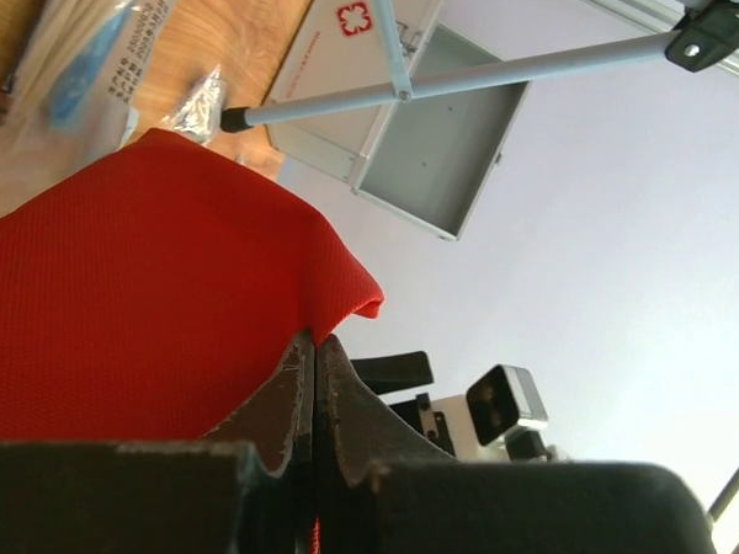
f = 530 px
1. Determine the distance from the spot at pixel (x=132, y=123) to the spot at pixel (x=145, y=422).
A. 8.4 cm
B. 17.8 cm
B
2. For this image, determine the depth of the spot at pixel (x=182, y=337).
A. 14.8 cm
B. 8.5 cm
A
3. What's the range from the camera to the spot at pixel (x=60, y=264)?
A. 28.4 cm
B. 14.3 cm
B
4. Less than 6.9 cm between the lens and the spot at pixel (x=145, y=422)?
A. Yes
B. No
B
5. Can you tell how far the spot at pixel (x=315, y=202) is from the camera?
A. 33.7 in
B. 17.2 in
A
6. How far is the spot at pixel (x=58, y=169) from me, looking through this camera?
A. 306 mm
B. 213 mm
B
